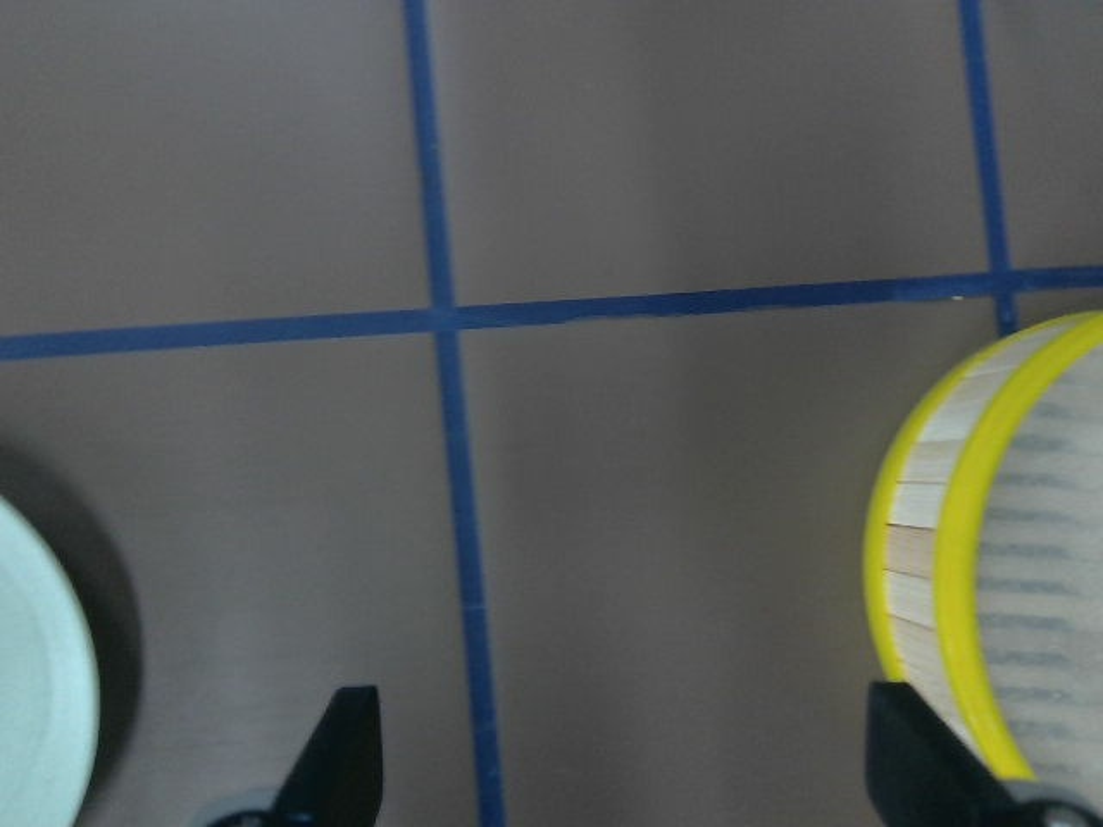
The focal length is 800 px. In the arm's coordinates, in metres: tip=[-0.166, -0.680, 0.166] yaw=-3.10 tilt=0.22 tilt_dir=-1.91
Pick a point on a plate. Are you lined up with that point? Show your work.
Plate: pixel (47, 655)
Where the gripper would land: (554, 596)
Offset right in the picture ≈ -0.194 m
Offset up in the picture ≈ -0.019 m
Picture right, in the arm's axes = (cos(yaw), sin(yaw)) = (cos(-3.10), sin(-3.10)) = (-0.999, -0.042)
Picture up, in the arm's axes = (-sin(yaw), cos(yaw)) = (0.042, -0.999)
Move = offset right * picture right + offset up * picture up = -0.194 * (-0.999, -0.042) + (-0.019) * (0.042, -0.999) = (0.193, 0.027) m
New position = tip + move = (-0.166, -0.680) + (0.193, 0.027) = (0.027, -0.653) m
Distance to move = sqrt(0.193^2 + 0.027^2) = 0.195 m
Lined up (within 0.02 m)? 0.195 >= 0.02, so no
